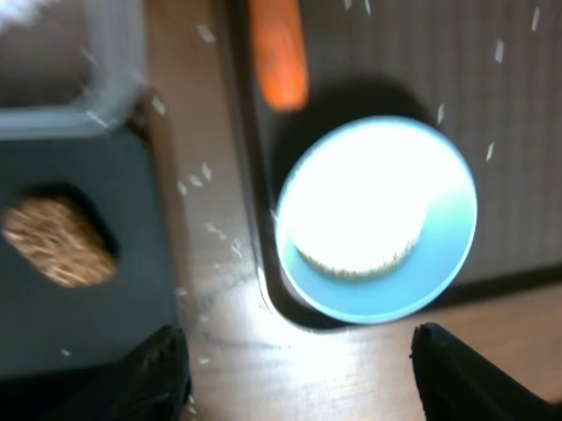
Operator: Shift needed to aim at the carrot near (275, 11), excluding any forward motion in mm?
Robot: Just 13 millimeters left and 73 millimeters up.
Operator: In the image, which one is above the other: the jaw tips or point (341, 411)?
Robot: The jaw tips appear above point (341, 411) in the image.
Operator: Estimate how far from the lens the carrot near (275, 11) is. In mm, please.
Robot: Close to 209 millimeters.
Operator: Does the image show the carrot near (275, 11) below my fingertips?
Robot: No.
